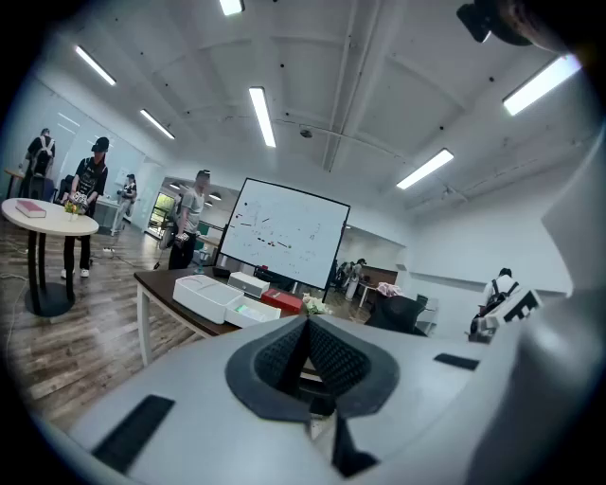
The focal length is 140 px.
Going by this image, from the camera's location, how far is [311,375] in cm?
36.3

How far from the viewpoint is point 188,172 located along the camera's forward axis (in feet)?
11.276

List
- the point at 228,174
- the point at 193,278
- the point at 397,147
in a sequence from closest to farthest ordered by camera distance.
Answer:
the point at 193,278 → the point at 397,147 → the point at 228,174

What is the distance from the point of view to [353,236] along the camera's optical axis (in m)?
4.549

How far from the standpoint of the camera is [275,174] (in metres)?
3.491

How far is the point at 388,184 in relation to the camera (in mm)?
3262

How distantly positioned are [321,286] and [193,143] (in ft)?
18.752

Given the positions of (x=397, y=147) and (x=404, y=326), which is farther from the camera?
(x=397, y=147)

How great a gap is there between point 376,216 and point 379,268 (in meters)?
1.809

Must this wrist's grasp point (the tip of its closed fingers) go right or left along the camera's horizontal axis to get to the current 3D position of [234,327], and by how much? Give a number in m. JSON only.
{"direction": "left", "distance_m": 0.278}

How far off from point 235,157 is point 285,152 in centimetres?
143.8

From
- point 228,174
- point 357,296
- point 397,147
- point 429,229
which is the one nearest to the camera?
point 397,147

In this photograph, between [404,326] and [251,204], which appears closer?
[404,326]

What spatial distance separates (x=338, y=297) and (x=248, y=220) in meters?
3.978

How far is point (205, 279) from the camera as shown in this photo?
1.968 ft

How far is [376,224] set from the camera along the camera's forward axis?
11.562 feet

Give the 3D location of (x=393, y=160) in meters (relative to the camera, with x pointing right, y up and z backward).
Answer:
(1.922, 1.786, -2.550)

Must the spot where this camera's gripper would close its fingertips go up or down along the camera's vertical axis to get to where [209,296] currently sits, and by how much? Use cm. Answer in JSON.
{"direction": "down", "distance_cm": 15.6}

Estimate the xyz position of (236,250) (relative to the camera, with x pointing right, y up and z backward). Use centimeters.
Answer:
(-71.2, -8.0, -140.5)

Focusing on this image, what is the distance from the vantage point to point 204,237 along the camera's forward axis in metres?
2.576

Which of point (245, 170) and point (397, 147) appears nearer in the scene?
point (397, 147)

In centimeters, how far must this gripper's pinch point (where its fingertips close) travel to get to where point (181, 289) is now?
62.1

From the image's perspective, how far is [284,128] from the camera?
8.802 feet

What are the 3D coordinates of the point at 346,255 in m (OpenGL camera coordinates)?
(1.360, -0.408, -4.565)

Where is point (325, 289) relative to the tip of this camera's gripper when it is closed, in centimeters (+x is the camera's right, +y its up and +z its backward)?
(19.4, -40.1, -123.8)

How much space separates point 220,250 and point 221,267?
12.19 inches

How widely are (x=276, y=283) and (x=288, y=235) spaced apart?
1.218 m
